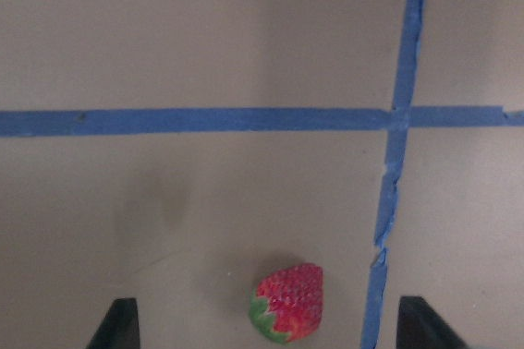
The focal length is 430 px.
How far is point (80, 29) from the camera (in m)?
0.160
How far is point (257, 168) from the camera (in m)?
0.189
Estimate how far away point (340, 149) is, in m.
0.194
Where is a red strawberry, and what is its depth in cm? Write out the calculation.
Location: (286, 301)
Edge pixels: (286, 269), (286, 342)
Size in pixels = 342 − 269 = 73 px
Actual size ≈ 3.1 cm
Distance from the camera = focal length × actual size / size in pixels = 430 × 3.1 / 73 = 18.3 cm
